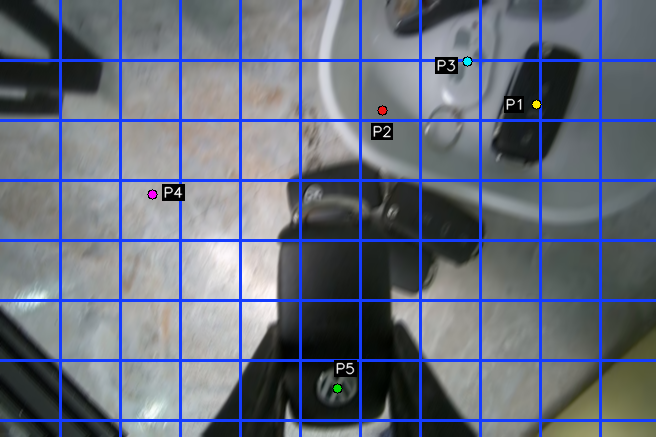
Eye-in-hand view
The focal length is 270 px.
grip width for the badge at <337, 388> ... 12 mm
